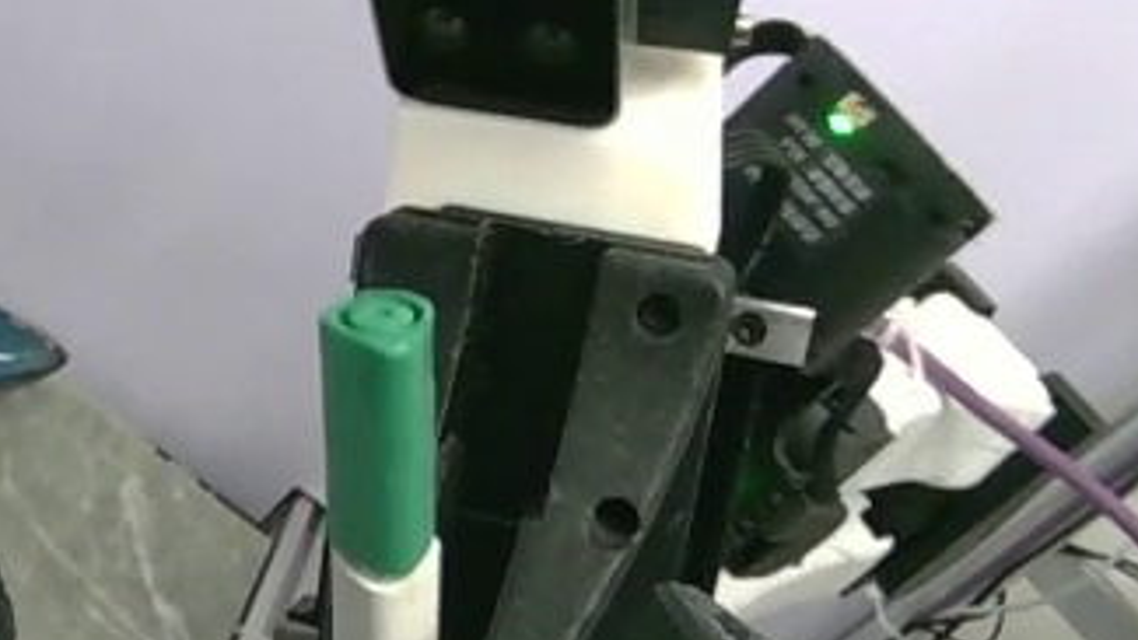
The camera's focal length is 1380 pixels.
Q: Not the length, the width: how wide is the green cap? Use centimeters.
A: About 1.1 cm.
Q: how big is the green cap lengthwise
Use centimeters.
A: About 3.2 cm.
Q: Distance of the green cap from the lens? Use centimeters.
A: About 13.8 cm.
